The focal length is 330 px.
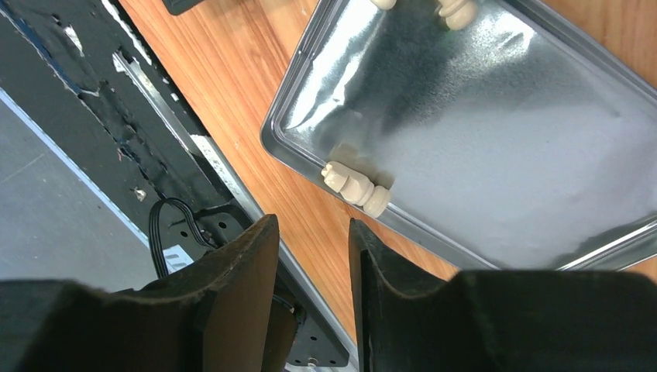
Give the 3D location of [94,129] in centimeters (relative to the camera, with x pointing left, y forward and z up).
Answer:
(15.1, 21.6, 3.6)

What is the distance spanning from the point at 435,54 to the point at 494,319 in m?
0.132

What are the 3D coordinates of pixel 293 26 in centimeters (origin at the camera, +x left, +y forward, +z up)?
(1.4, 15.0, 7.1)

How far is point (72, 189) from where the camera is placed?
26.3cm

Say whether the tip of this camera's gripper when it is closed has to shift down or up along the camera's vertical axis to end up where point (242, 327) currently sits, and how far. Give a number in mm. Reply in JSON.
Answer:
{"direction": "down", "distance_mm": 19}

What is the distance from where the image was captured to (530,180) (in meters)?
0.164

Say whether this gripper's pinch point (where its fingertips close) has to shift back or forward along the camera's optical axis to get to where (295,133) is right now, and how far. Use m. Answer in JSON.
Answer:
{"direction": "forward", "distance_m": 0.032}

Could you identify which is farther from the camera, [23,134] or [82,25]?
[23,134]

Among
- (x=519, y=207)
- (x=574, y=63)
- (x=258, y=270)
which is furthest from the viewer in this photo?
(x=519, y=207)

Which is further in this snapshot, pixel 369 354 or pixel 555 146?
pixel 555 146

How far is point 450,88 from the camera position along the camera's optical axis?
0.147m

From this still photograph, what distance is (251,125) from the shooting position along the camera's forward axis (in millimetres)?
187

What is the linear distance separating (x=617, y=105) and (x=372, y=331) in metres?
0.140

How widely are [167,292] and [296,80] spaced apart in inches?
4.80

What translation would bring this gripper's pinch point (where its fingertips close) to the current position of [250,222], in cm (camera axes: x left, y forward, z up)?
(4.6, 8.4, -0.9)

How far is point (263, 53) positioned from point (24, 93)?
6.77 inches

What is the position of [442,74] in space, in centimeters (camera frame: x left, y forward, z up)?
(-5.1, 14.4, 4.8)

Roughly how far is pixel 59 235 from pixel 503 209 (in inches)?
14.86

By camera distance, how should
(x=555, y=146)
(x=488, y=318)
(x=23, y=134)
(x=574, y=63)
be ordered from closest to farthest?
(x=488, y=318)
(x=574, y=63)
(x=555, y=146)
(x=23, y=134)

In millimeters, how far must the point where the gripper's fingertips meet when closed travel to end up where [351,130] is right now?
54

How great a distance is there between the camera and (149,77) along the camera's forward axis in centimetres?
18.7

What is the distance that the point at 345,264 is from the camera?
0.786 feet

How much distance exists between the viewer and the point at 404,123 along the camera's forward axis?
0.162 m

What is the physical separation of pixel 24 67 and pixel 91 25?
6.2cm

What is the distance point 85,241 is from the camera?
0.308 metres

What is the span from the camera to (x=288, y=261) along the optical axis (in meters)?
0.255

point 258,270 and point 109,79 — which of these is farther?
point 109,79
